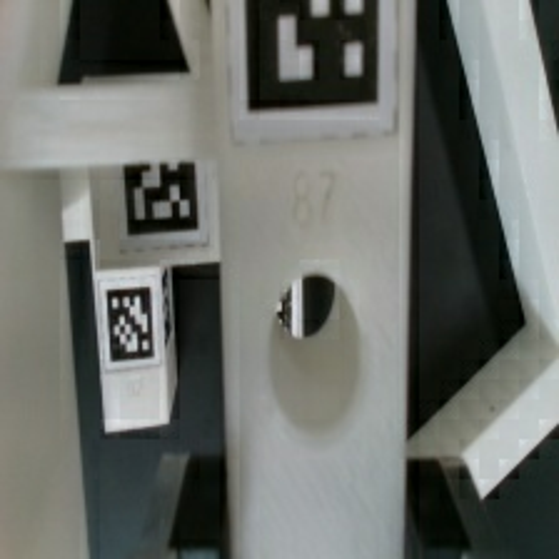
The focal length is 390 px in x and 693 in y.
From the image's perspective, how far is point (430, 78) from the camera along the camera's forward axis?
8.41 inches

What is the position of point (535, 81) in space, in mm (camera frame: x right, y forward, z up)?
(120, 188, 52)

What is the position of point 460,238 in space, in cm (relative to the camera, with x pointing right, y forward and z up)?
(10.1, 22.5, 1.2)

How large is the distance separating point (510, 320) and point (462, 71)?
0.087 meters

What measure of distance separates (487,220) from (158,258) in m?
0.189

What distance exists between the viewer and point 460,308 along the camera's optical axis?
230mm

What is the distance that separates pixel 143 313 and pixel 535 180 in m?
0.194

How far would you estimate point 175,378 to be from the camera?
0.220 meters

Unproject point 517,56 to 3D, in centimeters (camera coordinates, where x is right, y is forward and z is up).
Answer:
(11.0, 18.6, 5.8)

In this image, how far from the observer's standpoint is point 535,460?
0.246m

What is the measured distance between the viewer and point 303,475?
71 millimetres

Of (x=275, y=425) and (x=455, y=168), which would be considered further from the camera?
(x=455, y=168)

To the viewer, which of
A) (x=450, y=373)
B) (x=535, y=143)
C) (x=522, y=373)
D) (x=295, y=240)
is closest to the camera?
(x=295, y=240)

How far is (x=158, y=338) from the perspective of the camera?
7.56 inches

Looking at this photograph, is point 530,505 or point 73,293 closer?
point 73,293

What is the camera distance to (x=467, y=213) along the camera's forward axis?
224 mm

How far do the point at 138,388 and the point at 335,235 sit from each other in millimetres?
155

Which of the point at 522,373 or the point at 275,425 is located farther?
the point at 522,373

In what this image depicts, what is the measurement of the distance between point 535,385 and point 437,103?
97 millimetres

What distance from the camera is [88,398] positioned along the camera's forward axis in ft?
0.730

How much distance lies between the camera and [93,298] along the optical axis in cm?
21.6

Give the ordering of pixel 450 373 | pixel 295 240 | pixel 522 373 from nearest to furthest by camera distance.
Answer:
pixel 295 240 < pixel 522 373 < pixel 450 373

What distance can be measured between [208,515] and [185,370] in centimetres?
15.5
